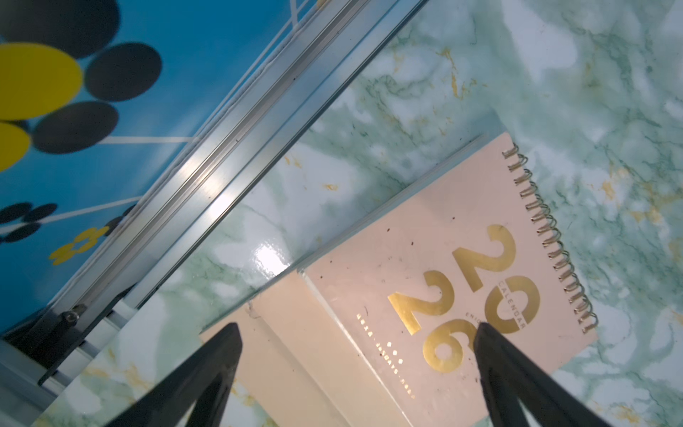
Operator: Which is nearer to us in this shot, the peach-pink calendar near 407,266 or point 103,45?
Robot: Point 103,45 is closest.
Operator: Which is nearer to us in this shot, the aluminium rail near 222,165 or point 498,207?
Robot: Point 498,207 is closest.
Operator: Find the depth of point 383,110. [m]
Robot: Close to 0.145 meters.
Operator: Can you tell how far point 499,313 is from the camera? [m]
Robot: Close to 0.159 meters.
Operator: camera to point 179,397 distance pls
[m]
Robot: Approximately 0.065 meters.
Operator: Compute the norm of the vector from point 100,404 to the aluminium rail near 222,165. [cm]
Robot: It comes to 18.8 centimeters.
